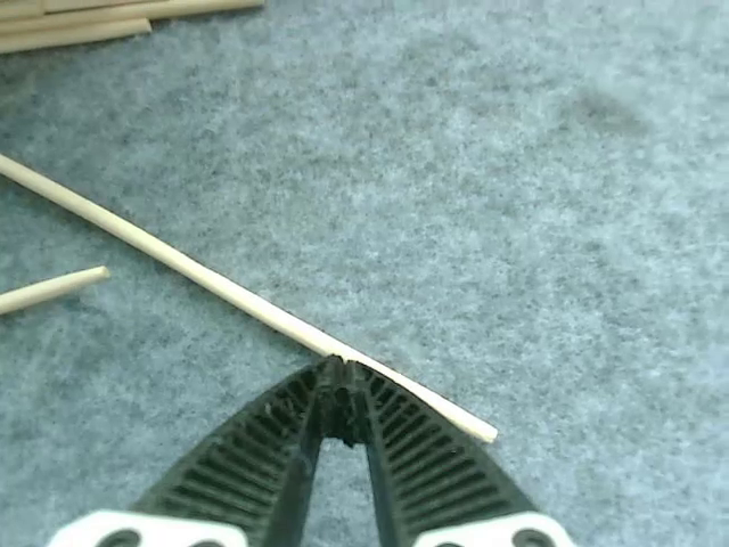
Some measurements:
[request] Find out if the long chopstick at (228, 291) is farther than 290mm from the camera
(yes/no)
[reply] No
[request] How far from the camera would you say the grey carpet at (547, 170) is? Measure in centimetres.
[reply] That's 16cm.
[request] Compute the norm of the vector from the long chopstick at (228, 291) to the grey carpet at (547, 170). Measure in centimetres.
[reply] About 11cm.
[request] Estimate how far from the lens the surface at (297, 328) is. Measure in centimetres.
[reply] Somewhere near 15cm.
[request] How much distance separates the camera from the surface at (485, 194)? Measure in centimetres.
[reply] Somewhere near 16cm.
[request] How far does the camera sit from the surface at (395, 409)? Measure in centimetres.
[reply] That's 11cm.
